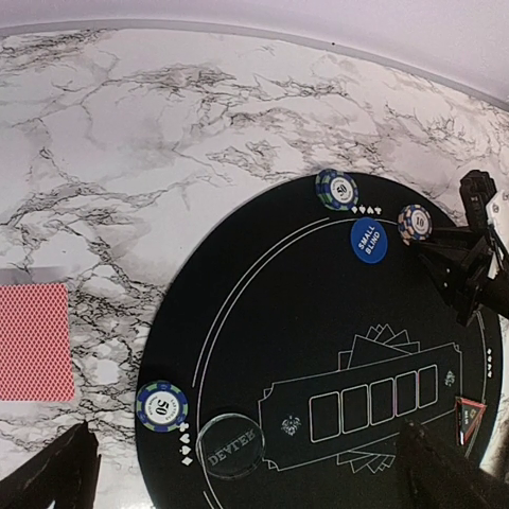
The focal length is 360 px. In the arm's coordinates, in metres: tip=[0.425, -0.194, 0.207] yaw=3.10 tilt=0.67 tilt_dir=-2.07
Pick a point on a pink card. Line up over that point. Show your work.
Pink card: at (29, 313)
Spot straight below the gripper: (166, 365)
Error right in the image ≈ -0.109 m
Error up in the image ≈ 0.040 m
Image right, in the arm's axes = (cos(yaw), sin(yaw)) = (cos(3.10), sin(3.10)) = (-0.999, 0.042)
Image up, in the arm's axes = (-sin(yaw), cos(yaw)) = (-0.042, -0.999)
Move = error right × image right + error up × image up = -0.109 × (-0.999, 0.042) + 0.040 × (-0.042, -0.999) = (0.107, -0.045) m
Goal = tip + move = (0.425, -0.194) + (0.107, -0.045) = (0.532, -0.239) m
Distance to move = √(0.107² + (-0.045)²) = 0.116 m
Lined up to begin with (within 0.02 m)? 0.116 ≥ 0.02, so no
